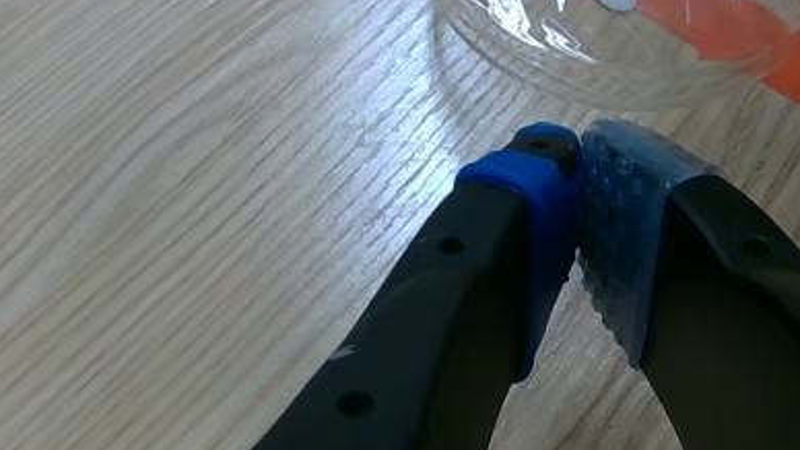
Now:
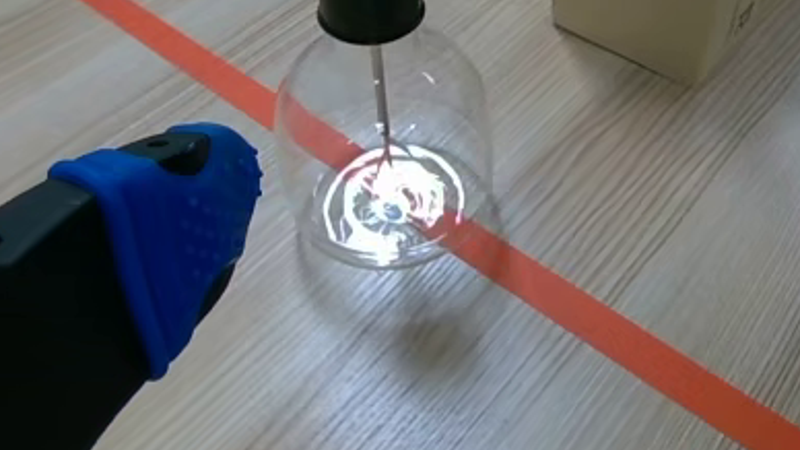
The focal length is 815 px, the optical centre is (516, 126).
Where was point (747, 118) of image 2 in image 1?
out of view
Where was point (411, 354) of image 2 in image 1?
hidden
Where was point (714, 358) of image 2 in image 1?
out of view
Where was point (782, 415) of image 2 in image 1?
out of view
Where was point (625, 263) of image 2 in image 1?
out of view
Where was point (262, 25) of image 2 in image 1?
out of view
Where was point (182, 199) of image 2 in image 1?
on the gripper
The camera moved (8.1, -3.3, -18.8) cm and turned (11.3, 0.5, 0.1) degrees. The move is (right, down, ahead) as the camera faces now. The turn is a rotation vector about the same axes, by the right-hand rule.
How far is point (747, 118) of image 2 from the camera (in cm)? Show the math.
Same point in image 1: out of view, so can't triangulate
Depth by eye ≈ 42.9 cm
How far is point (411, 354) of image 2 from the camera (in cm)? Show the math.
Same point in image 1: hidden, so can't triangulate
Depth by eye ≈ 33.4 cm
